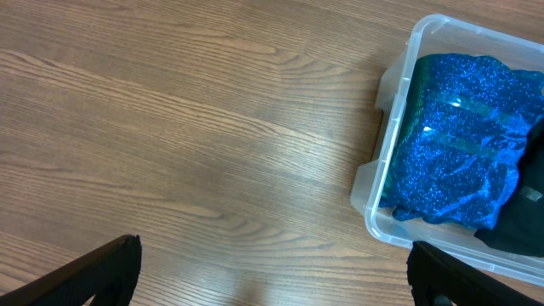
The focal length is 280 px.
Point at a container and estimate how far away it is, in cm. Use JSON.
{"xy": [443, 34], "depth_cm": 33.7}
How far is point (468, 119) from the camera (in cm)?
32.6
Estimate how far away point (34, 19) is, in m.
0.458
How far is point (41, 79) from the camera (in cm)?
45.3
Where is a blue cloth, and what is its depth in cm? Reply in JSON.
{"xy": [474, 101], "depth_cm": 32.3}
